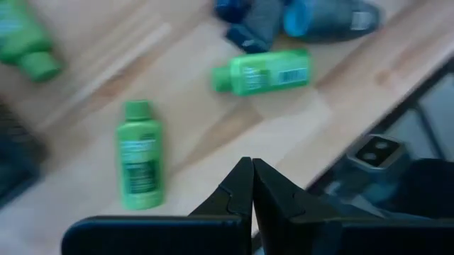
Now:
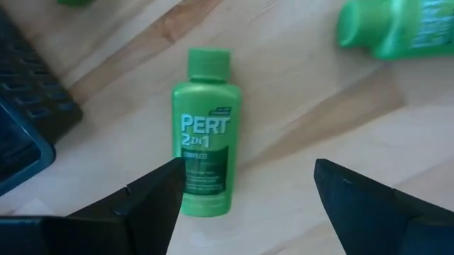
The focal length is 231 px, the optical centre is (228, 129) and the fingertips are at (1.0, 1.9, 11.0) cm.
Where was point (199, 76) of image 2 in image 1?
[131, 117]
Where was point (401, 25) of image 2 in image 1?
[238, 80]
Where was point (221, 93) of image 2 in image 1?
[146, 126]
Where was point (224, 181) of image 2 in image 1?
[156, 181]
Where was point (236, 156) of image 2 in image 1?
[164, 166]
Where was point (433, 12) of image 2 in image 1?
[250, 73]
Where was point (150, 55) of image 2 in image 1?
[97, 108]
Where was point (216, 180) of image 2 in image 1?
[150, 181]
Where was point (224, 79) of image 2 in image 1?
[147, 117]
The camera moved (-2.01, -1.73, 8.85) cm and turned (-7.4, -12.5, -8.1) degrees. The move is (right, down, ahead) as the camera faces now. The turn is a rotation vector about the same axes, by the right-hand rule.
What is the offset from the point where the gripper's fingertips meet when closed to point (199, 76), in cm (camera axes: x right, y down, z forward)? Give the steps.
In image 1: (131, 117)
Lens distortion: small
With the camera's turn undone = (131, 117) rotated by (7.4, 12.5, 8.1) degrees = (189, 79)
Parallax in x = 189 − 199 = -10 px
Pixels from centre = 189 − 228 = -39 px
Depth = (focal length × move right − pixels from centre × move ahead) ÷ parallax = (231 × (-2.01) − (-39) × 8.85) ÷ (-10) = (-464.31 − (-345.15)) ÷ (-10) = -119.16 ÷ (-10) = 11.9 cm
Right of the camera = (x − centre x) × depth ÷ focal length = (199 − 228) × 11.9 ÷ 231 = -1.5 cm
Down from the camera = (y − centre y) × depth ÷ focal length = (76 − 129) × 11.9 ÷ 231 = -2.7 cm
Offset = (right, down, depth) − fingertips = (-1.5, -2.7, 11.9) − (1.0, 1.9, 11.0) = (-2.5, -4.6, 0.9) cm
Would the fingertips close on that exact spot? no
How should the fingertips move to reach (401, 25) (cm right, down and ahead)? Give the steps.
In image 1: (238, 80)
Lens distortion: small
With the camera's turn undone = (238, 80) rotated by (7.4, 12.5, 8.1) degrees = (301, 51)
Parallax in x = 301 − 401 = -100 px
Pixels from centre = 301 − 228 = 73 px
Depth = (focal length × move right − pixels from centre × move ahead) ÷ parallax = (231 × (-2.01) − 73 × 8.85) ÷ (-100) = (-464.31 − 646.05) ÷ (-100) = -1110.36 ÷ (-100) = 11.1 cm
Right of the camera ≈ 8.5 cm
Down from the camera ≈ -5.1 cm
Offset = (right, down, depth) − fingertips = (8.5, -5.1, 11.1) − (1.0, 1.9, 11.0) = (7.5, -7.0, 0.1) cm
Would the fingertips close on that exact spot? no
